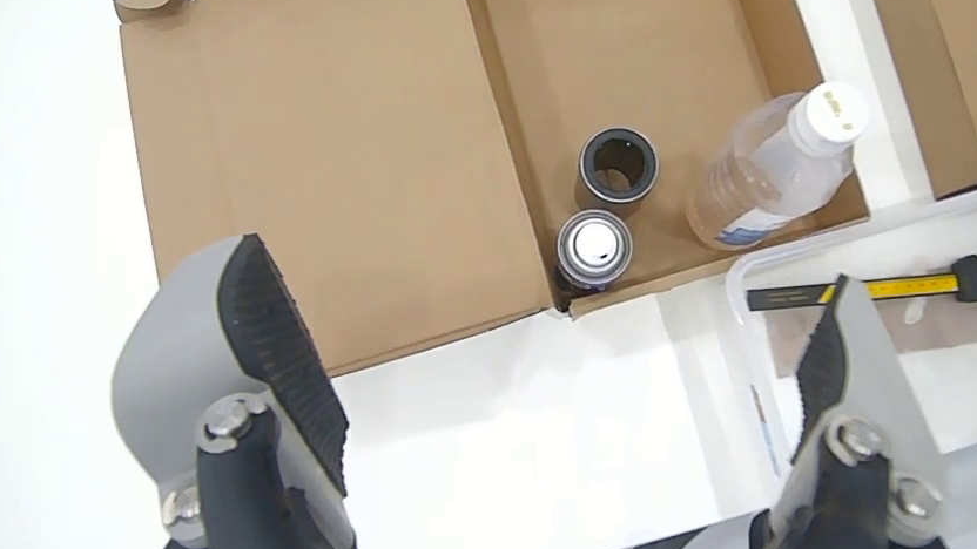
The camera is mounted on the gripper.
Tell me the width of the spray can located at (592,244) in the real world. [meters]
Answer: About 0.048m across.
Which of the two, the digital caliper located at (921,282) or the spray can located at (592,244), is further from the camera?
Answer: The farther one is the digital caliper.
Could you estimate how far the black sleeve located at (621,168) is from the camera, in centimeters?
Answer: I'd say 38.8cm.
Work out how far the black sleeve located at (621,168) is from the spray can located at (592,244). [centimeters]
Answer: Just about 9.1cm.
